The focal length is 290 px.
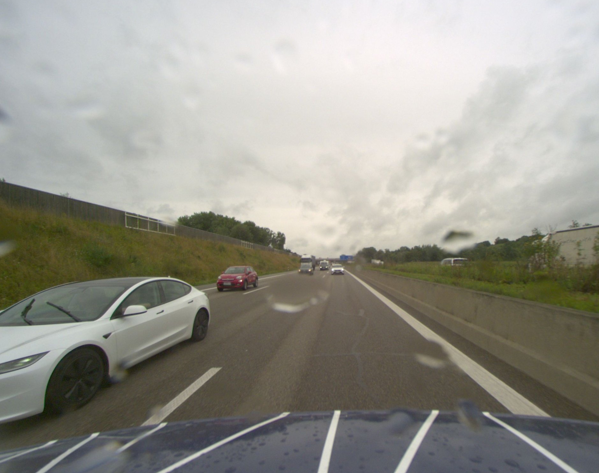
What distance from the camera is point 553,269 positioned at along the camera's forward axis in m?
6.02

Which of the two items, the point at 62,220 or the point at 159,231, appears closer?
the point at 62,220

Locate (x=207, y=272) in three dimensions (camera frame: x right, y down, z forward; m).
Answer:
(-10.87, 4.51, 37.26)

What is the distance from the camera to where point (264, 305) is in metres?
12.0

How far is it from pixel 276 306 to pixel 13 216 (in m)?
22.8

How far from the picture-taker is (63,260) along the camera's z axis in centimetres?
2168

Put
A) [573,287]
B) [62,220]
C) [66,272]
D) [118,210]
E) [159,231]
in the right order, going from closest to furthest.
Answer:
[573,287], [66,272], [62,220], [118,210], [159,231]

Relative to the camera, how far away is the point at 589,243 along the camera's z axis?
16841mm

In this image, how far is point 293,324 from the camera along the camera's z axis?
26.1ft

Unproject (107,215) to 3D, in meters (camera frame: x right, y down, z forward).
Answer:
(-20.43, -2.06, 35.17)

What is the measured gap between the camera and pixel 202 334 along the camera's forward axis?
20.6 feet

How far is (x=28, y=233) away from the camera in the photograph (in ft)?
75.2

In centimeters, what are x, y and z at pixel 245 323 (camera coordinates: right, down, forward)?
(-150, 255, 858)

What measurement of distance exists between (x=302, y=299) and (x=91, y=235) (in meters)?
23.9

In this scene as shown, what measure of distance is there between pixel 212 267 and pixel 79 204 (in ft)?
49.3

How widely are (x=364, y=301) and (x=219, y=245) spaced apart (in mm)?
49213

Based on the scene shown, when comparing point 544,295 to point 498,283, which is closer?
point 544,295

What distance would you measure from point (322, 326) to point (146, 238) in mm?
34159

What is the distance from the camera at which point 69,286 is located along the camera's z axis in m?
19.3

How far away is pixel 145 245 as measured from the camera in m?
33.2

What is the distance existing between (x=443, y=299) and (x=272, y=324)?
4.63m

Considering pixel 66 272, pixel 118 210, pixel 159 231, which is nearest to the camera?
pixel 66 272

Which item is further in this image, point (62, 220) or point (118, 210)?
point (118, 210)
